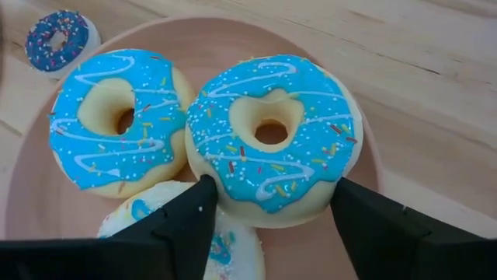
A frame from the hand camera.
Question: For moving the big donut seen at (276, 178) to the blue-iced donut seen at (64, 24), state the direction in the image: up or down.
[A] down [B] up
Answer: B

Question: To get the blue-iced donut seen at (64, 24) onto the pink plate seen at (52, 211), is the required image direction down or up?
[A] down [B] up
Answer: A

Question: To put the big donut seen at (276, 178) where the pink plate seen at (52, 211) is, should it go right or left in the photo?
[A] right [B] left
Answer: B

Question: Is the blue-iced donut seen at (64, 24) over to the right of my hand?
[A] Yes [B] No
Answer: B

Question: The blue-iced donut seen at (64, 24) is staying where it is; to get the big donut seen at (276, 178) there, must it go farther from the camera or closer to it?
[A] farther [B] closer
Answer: A

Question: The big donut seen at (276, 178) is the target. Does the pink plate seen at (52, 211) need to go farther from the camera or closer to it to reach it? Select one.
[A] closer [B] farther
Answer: A

